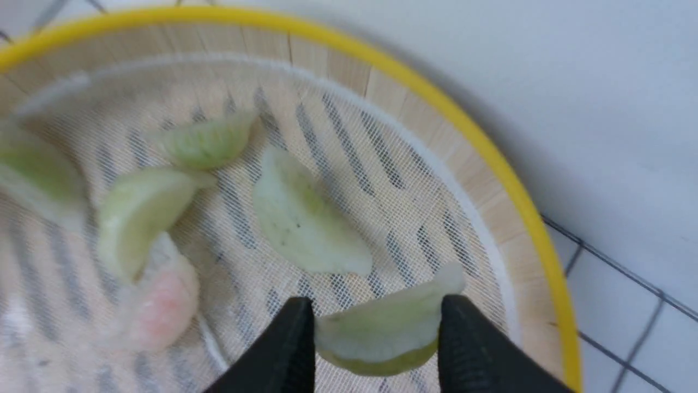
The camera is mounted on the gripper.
Can you see a pale green dumpling?
Yes.

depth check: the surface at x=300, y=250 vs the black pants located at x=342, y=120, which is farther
Can't see any black pants.

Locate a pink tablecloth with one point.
Not in this picture.

